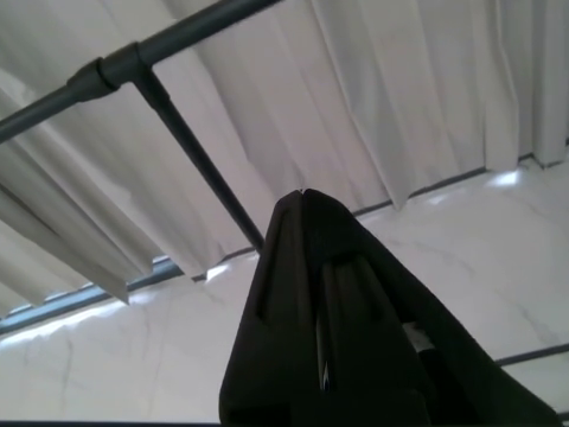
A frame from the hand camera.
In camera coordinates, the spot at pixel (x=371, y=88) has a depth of 4.3 feet.
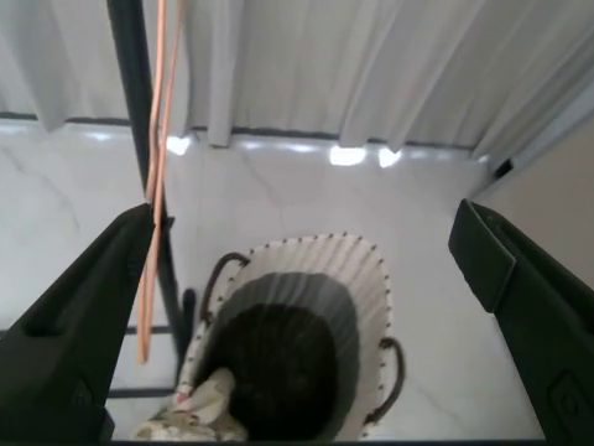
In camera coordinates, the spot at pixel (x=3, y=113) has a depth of 4.1 feet.
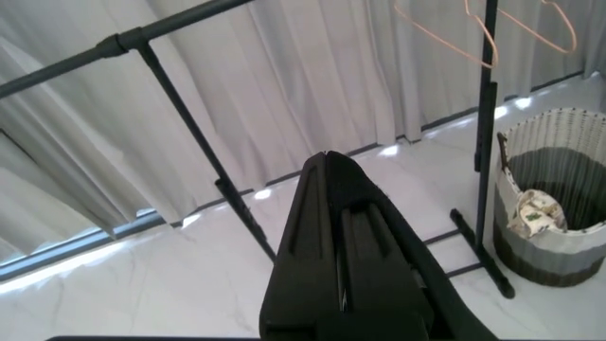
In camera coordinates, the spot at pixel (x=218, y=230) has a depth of 5.7 feet.
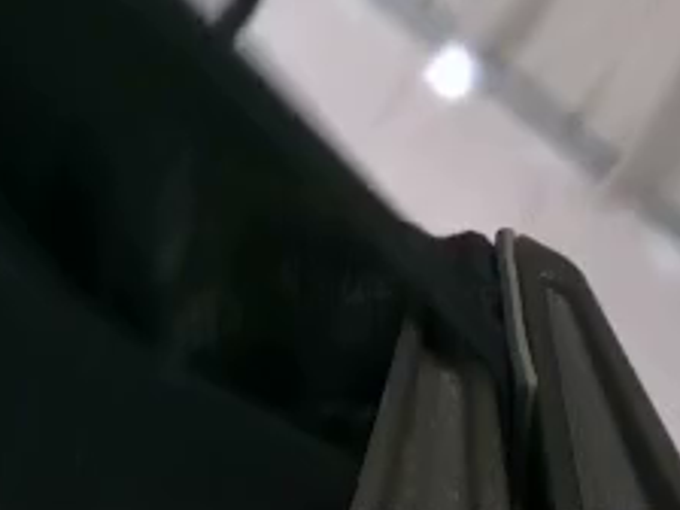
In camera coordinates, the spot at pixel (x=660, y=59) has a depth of 5.4 feet.
